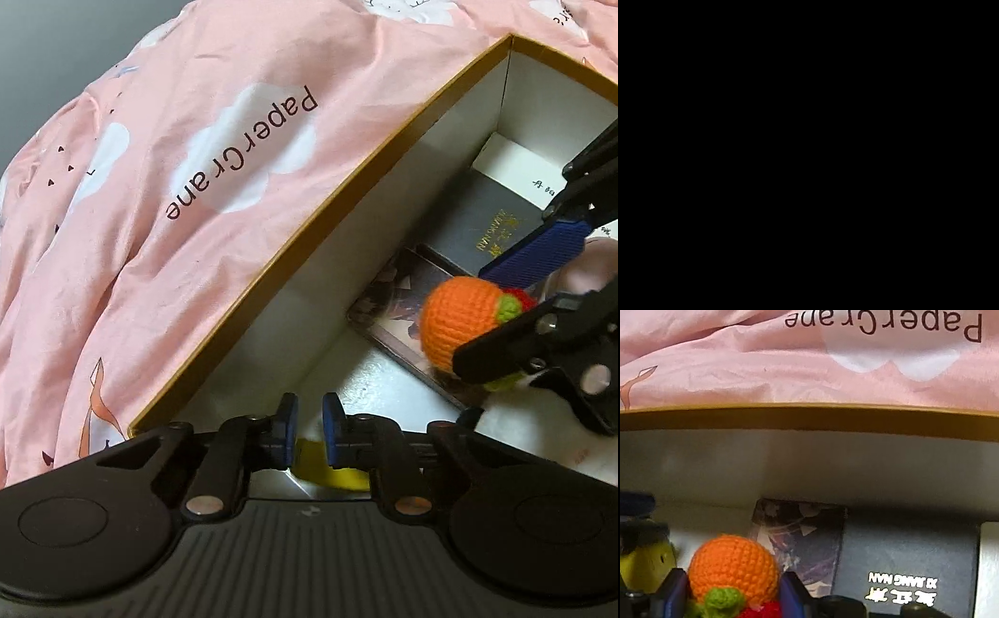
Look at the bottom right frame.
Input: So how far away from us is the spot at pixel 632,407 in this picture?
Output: 337 mm
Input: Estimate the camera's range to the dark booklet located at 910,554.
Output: 186 mm
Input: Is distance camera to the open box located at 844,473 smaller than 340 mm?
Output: yes
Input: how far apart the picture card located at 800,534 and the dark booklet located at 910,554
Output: 63 mm
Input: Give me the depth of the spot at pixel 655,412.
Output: 161 mm
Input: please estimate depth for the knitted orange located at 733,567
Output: 132 mm
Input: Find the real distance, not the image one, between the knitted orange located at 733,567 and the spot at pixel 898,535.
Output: 95 mm
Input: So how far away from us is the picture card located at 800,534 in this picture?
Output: 212 mm
